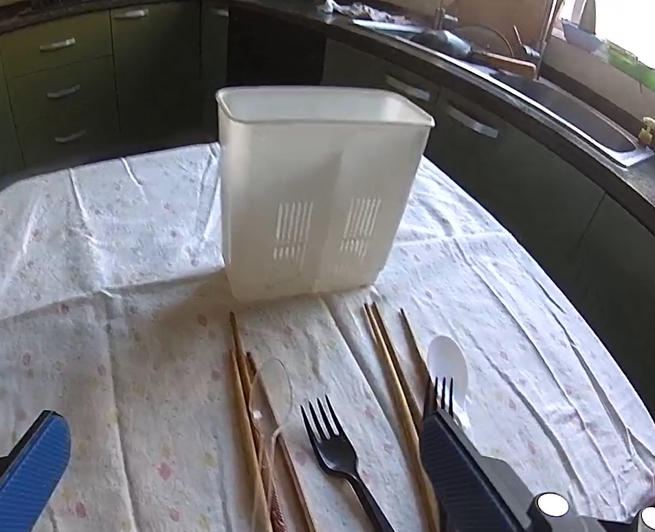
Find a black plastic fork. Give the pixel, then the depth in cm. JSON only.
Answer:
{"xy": [354, 481], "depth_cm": 24.2}

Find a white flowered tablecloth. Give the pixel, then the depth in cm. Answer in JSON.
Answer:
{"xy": [110, 371], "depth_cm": 26.8}

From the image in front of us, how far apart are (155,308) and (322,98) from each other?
0.211m

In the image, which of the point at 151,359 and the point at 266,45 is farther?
the point at 266,45

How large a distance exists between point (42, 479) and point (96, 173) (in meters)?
0.467

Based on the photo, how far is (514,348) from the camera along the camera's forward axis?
1.187 ft

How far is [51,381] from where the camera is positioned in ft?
0.819

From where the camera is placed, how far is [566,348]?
37.7 cm

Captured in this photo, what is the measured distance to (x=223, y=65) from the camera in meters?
1.598

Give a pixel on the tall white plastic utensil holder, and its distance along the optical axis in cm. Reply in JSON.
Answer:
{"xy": [317, 192], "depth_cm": 28.7}

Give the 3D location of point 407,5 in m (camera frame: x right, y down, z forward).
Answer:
(0.363, -1.027, 1.434)

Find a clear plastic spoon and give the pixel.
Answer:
[273, 392]

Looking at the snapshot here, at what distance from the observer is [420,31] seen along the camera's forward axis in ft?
3.856

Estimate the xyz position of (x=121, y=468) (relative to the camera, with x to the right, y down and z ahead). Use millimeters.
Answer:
(-124, 126, 218)

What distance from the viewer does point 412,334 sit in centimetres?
34.9

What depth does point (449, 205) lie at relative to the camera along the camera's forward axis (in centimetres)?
52.5

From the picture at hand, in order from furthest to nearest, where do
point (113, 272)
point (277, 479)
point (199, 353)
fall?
1. point (113, 272)
2. point (199, 353)
3. point (277, 479)

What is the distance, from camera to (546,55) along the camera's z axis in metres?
1.074

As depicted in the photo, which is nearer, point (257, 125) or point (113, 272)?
point (257, 125)

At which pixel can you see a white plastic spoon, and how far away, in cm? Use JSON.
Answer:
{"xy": [449, 361], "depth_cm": 32.3}

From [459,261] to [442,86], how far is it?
1.803 feet

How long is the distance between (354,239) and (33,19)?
1.694 m
